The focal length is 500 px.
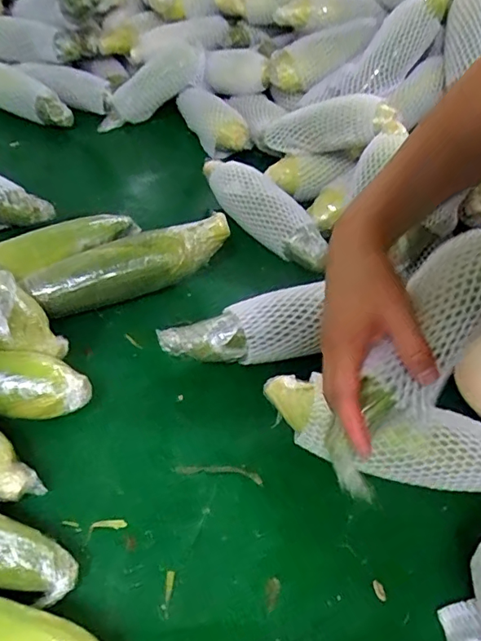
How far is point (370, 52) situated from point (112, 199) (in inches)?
24.31

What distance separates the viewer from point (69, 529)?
16.40 inches

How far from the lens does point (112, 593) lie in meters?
0.39

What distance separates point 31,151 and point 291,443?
2.636 ft

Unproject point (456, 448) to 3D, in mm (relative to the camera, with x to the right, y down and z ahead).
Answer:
(185, 109, 431)

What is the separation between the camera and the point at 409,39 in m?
0.76

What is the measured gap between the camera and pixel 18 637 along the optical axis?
32.3cm

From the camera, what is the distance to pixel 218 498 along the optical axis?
447 mm

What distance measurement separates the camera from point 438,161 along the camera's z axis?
1.211 ft

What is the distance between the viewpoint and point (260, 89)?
94.4 cm

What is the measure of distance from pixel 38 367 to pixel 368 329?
0.979 feet

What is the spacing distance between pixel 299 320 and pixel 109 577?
29.1 centimetres

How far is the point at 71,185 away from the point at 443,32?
745 mm

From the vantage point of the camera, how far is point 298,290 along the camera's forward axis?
552 millimetres

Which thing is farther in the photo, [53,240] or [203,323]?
[53,240]

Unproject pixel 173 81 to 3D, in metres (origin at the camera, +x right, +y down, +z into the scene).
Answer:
(-0.127, -0.450, 0.948)

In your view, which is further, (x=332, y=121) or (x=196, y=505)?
(x=332, y=121)

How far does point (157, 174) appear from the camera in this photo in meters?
1.11

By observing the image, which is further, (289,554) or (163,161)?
(163,161)

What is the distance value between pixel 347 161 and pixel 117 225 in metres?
0.35

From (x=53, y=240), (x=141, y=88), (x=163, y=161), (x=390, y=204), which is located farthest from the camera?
(x=163, y=161)

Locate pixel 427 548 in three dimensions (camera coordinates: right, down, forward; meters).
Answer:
(0.162, 0.198, 0.436)

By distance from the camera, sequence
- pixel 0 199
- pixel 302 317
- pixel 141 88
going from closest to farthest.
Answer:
pixel 302 317, pixel 0 199, pixel 141 88
